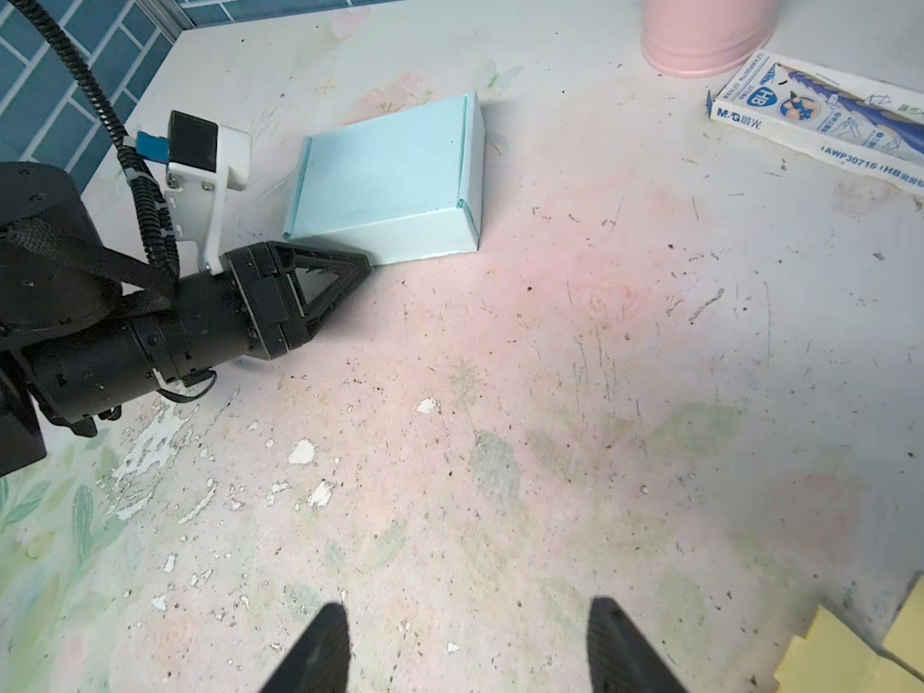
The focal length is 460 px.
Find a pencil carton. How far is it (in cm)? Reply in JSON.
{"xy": [901, 143], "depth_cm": 26.2}
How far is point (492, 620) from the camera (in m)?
0.26
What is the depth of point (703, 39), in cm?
31.8
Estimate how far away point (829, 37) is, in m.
0.32
